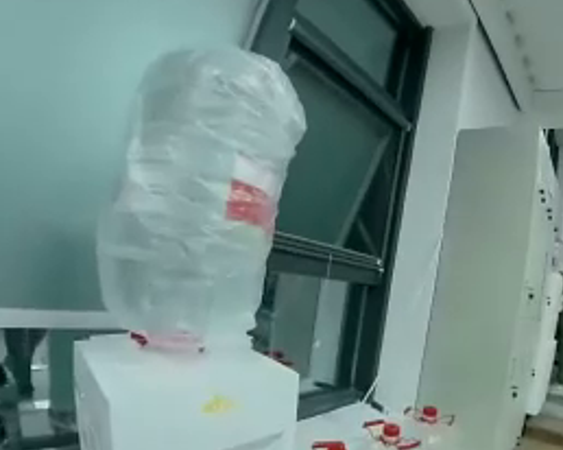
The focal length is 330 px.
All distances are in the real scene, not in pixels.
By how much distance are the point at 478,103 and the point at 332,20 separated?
0.948 m

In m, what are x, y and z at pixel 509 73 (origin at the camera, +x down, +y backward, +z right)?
(-1.208, -1.981, 1.548)

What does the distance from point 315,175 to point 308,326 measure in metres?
0.711

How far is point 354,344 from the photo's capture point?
1626 millimetres

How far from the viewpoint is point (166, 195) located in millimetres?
463

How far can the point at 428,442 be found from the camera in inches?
38.97

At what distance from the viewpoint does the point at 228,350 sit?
1.781 feet

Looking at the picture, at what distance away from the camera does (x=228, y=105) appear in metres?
0.489

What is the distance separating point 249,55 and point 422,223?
1.257 meters

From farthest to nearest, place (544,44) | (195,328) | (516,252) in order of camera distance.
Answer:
(544,44)
(516,252)
(195,328)

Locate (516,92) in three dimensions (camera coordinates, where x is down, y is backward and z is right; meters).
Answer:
(-1.141, -2.123, 1.725)

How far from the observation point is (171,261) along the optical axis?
452 millimetres

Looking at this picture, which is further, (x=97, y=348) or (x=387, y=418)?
(x=387, y=418)

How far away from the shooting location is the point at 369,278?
1.551 m

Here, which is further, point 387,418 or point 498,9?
point 498,9

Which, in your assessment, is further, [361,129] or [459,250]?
[361,129]

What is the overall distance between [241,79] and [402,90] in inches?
63.49

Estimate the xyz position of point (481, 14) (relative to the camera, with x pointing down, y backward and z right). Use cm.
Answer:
(-133.2, -162.0, 106.1)

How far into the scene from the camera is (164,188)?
1.524 feet

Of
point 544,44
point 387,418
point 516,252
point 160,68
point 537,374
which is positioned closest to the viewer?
point 160,68

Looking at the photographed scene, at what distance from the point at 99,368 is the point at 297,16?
1286 millimetres

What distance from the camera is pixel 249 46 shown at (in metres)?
1.185

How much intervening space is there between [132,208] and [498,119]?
7.638 ft
